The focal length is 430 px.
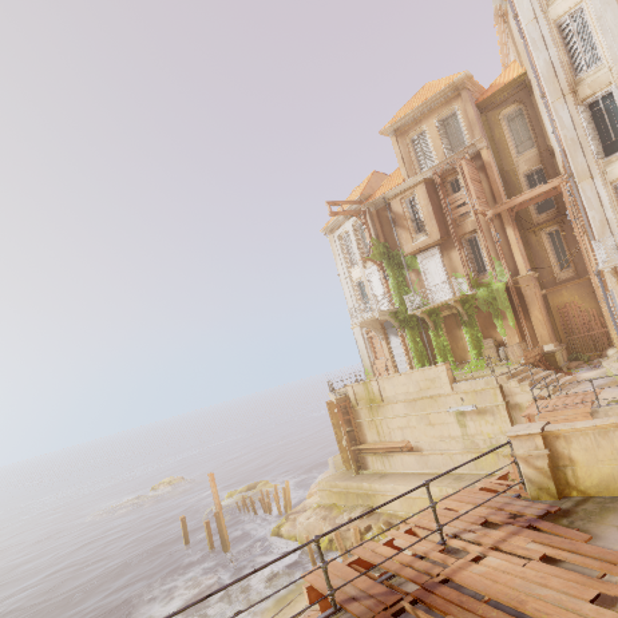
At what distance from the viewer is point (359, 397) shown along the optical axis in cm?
2721

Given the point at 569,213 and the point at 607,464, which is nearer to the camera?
the point at 607,464

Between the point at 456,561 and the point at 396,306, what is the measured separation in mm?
24307

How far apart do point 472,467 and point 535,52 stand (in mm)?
19696

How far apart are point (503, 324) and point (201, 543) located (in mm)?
29270

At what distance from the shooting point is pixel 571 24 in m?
18.6

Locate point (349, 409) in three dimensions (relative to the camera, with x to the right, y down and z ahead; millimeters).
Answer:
(2779, 6669, 27644)

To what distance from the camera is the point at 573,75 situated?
18.5 metres

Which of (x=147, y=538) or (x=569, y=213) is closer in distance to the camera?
(x=569, y=213)

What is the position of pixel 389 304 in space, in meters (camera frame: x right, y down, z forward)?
(5.66, -0.26, 29.06)

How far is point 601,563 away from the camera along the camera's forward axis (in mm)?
4634

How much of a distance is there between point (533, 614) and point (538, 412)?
40.9ft

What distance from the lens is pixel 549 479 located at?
22.3ft

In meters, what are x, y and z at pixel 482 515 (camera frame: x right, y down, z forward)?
(2.89, 3.43, 6.75)

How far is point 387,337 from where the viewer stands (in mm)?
31361

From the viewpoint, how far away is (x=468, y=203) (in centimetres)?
2579

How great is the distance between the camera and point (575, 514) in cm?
610

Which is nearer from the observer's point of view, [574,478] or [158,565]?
[574,478]

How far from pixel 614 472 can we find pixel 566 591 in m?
2.80

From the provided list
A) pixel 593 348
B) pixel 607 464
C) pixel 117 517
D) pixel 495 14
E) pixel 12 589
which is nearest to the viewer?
pixel 607 464

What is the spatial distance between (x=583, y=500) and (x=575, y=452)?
75cm

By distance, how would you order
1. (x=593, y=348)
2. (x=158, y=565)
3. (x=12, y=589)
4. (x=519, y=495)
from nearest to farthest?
(x=519, y=495), (x=593, y=348), (x=158, y=565), (x=12, y=589)

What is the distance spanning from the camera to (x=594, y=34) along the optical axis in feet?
58.5
